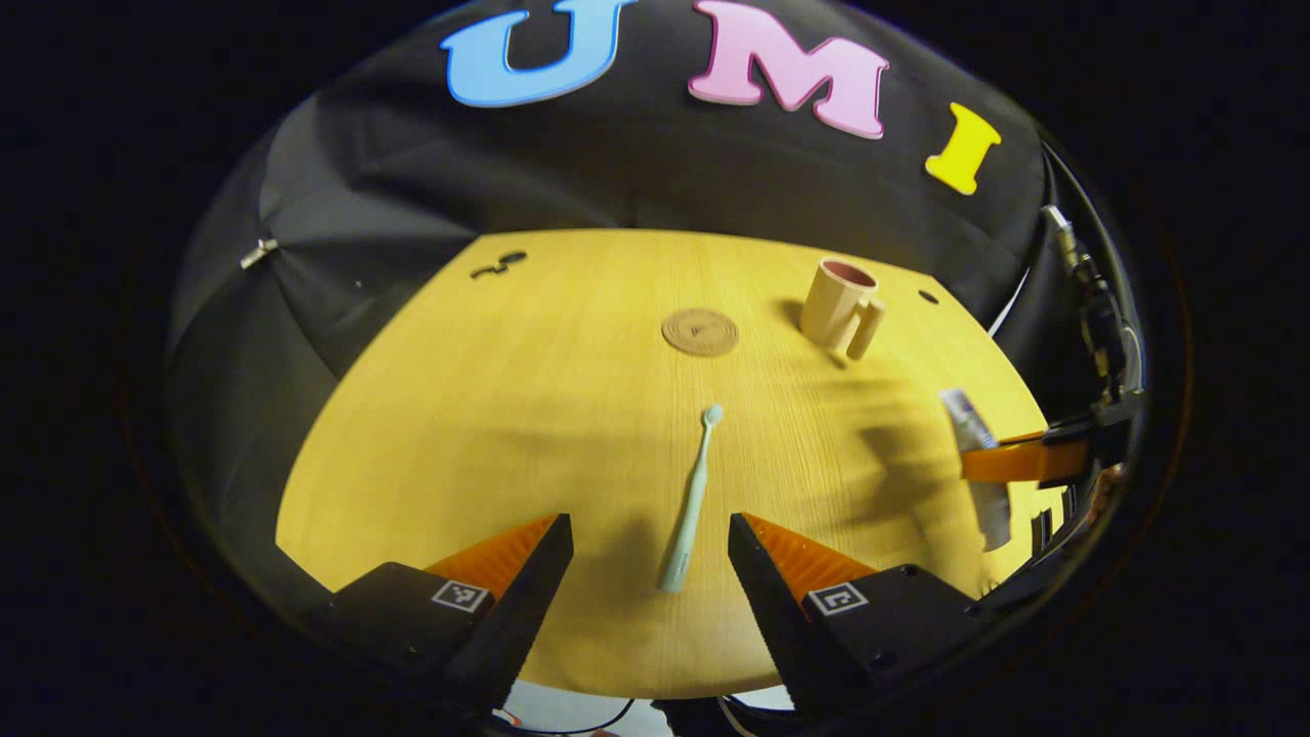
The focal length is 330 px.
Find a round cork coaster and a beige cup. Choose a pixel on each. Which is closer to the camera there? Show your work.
Round cork coaster: at (698, 331), depth: about 37.4 cm
Beige cup: at (839, 303), depth: about 31.6 cm
Compare the depths: 31.6 < 37.4
Closer to the camera: beige cup
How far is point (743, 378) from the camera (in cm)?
32.2
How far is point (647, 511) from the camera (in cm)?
22.2
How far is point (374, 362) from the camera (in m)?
0.311
